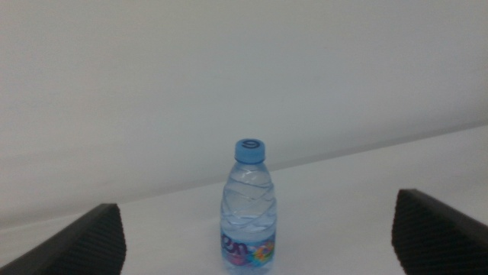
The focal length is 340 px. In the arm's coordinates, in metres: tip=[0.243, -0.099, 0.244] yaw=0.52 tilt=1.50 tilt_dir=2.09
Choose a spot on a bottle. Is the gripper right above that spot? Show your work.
Bottle: pixel (248, 205)
Where the gripper would land: below the picture
Error right in the picture ≈ 0.006 m
Error up in the picture ≈ 0.203 m
Picture right, in the arm's axes = (cos(yaw), sin(yaw)) = (cos(0.52), sin(0.52)) = (0.868, 0.497)
Picture up, in the arm's axes = (-sin(yaw), cos(yaw)) = (-0.497, 0.868)
Move = error right * picture right + error up * picture up = 0.006 * (0.868, 0.497) + 0.203 * (-0.497, 0.868) = (-0.096, 0.179) m
Goal = tip + move = (0.243, -0.099) + (-0.096, 0.179) = (0.147, 0.080) m
Distance to move = sqrt((-0.096)^2 + 0.179^2) = 0.203 m
Lined up (within 0.02 m)? 0.203 >= 0.02, so no
